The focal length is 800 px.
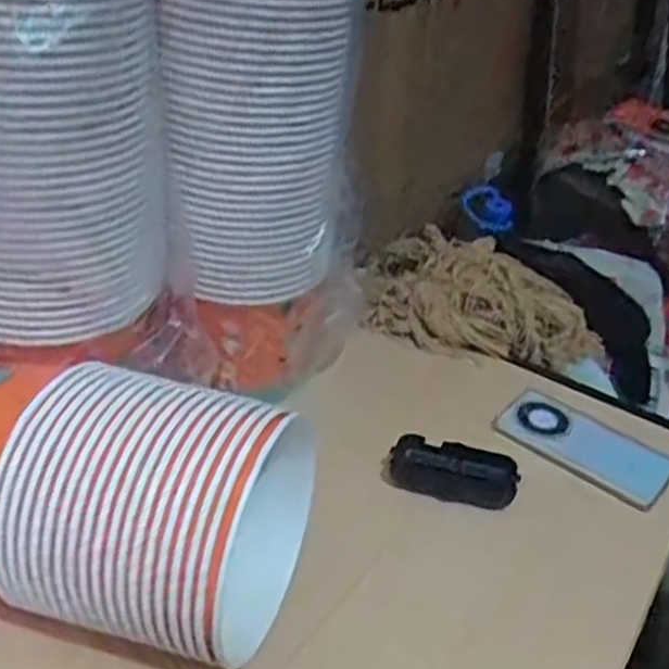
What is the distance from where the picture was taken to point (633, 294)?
1233 mm

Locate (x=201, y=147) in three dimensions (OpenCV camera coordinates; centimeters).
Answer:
(-10.0, -14.2, 61.2)

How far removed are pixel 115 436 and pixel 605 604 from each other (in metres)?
0.489

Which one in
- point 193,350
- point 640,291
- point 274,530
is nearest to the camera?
point 274,530

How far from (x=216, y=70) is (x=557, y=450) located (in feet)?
1.483

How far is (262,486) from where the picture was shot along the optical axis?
58.1cm

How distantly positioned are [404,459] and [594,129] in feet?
3.406

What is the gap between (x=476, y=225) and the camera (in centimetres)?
158.9

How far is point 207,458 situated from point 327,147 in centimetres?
25.8

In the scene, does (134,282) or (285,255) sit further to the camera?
(285,255)

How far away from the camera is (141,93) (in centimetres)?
58.3

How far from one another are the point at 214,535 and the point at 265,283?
23.2 cm

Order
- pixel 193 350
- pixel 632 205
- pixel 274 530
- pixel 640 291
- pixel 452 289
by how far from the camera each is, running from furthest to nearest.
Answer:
1. pixel 632 205
2. pixel 640 291
3. pixel 452 289
4. pixel 193 350
5. pixel 274 530

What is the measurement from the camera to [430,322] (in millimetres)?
868

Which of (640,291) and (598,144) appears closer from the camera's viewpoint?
(640,291)

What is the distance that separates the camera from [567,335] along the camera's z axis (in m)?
0.914

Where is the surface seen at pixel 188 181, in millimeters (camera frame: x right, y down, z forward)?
(-112, -118, 624)

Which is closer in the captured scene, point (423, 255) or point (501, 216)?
point (423, 255)

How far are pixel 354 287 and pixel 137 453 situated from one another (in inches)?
12.47

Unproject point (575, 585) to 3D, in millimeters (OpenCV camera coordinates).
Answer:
(228, 238, 754)

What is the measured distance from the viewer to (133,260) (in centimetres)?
60.6

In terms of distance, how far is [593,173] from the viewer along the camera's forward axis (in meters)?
1.452

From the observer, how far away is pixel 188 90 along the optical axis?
0.593 m
